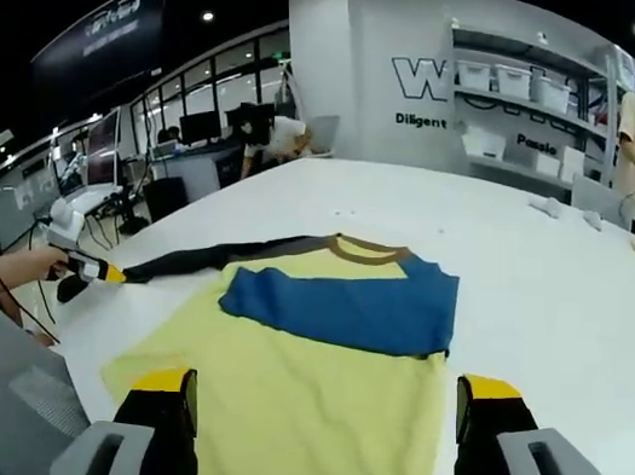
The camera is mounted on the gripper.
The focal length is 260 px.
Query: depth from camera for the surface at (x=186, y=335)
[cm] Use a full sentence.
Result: The surface at (x=186, y=335) sits 27.1 cm from the camera.
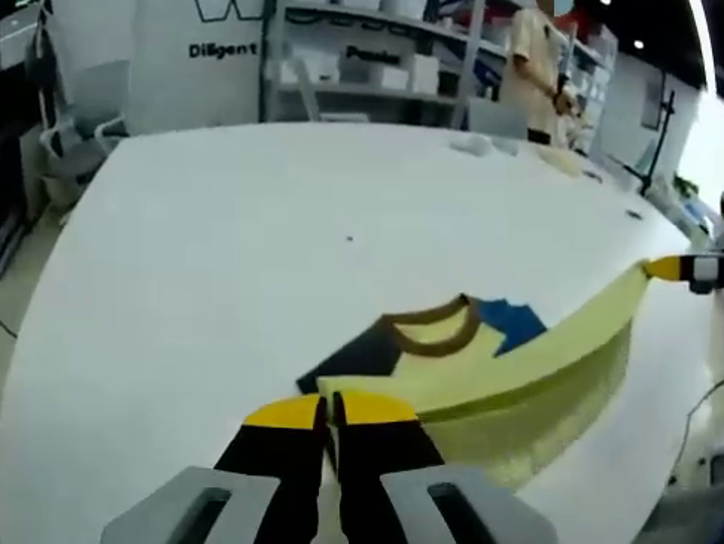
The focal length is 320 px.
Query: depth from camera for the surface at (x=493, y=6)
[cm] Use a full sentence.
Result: The surface at (x=493, y=6) sits 208.7 cm from the camera.
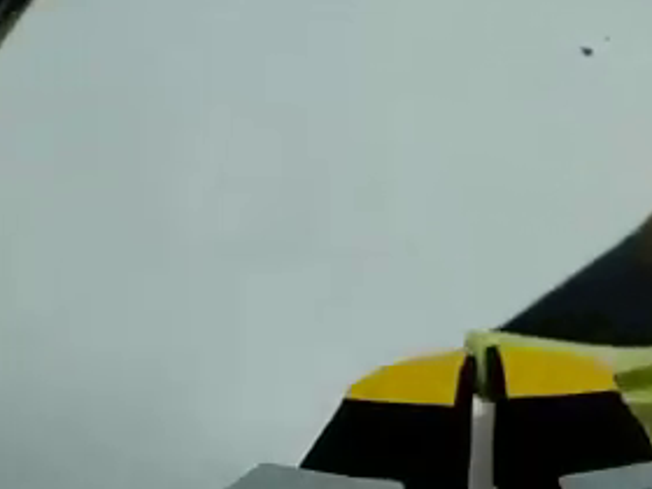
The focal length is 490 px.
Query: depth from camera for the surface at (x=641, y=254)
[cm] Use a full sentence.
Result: The surface at (x=641, y=254) sits 20.6 cm from the camera.
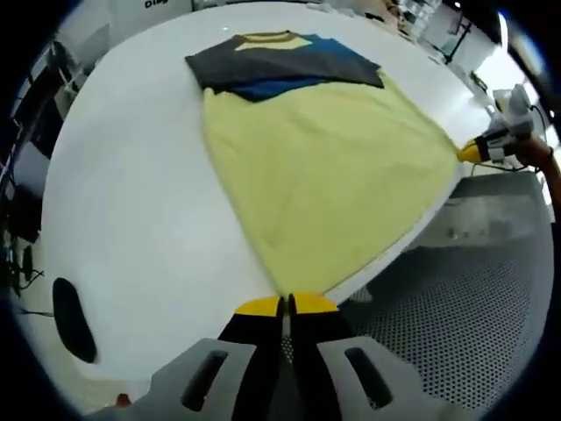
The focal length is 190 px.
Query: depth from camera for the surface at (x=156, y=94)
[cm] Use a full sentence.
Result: The surface at (x=156, y=94) sits 17.6 cm from the camera.
